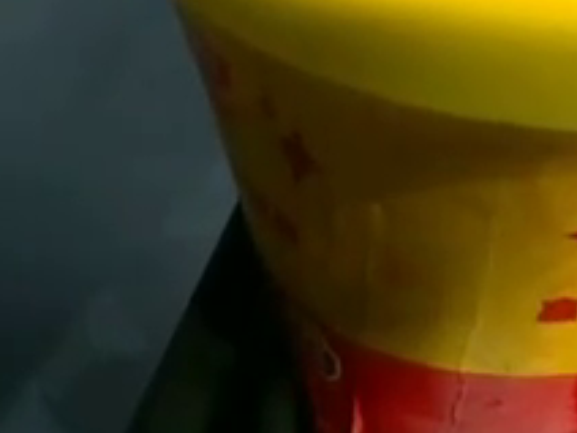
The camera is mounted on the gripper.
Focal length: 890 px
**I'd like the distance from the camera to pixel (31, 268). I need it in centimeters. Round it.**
That's 28 centimeters.

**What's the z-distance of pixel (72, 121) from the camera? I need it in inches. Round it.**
About 13 inches from the camera.

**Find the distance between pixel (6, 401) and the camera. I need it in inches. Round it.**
Pixel (6, 401) sits about 10 inches away.

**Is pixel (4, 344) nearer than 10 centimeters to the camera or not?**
No.

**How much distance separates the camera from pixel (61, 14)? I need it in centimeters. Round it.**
36 centimeters.

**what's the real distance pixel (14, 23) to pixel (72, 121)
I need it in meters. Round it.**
approx 0.06 meters

